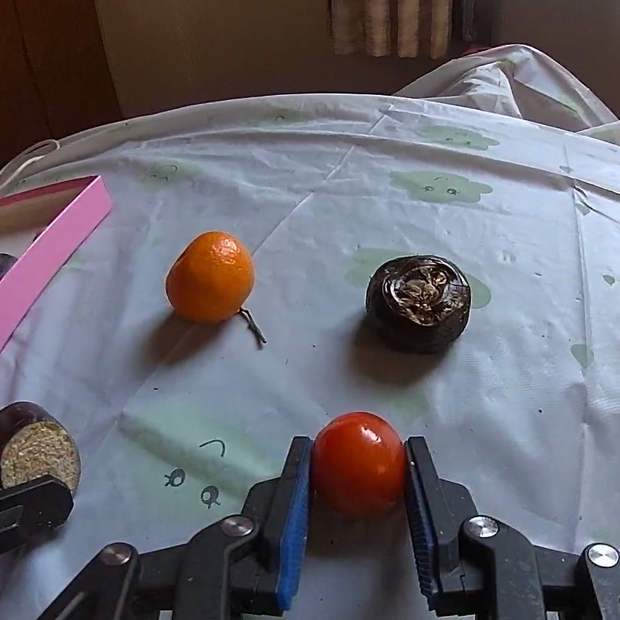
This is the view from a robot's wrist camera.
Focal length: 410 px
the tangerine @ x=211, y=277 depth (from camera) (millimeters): 154
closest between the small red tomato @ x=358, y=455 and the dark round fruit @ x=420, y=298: small red tomato
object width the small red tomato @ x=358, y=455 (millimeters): 26
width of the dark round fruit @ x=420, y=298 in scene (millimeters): 40
